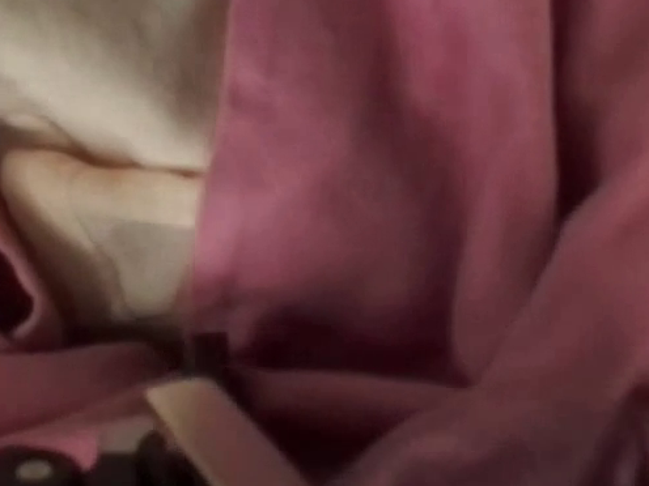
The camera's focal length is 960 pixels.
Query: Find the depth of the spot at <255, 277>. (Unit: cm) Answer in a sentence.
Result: Relative to the camera, the spot at <255, 277> sits at a depth of 16.5 centimeters.
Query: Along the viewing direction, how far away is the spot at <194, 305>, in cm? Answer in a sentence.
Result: The camera is separated from the spot at <194, 305> by 17.0 centimeters.
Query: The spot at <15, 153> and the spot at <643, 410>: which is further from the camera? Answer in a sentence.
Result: Measured from the camera, the farther of the spot at <15, 153> and the spot at <643, 410> is the spot at <15, 153>.
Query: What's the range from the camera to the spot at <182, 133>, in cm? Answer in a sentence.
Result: The camera is separated from the spot at <182, 133> by 16.1 centimeters.
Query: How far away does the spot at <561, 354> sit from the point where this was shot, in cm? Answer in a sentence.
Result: The camera is separated from the spot at <561, 354> by 13.8 centimeters.
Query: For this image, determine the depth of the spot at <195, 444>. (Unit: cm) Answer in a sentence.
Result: The estimated depth of the spot at <195, 444> from the camera is 11.4 centimeters.
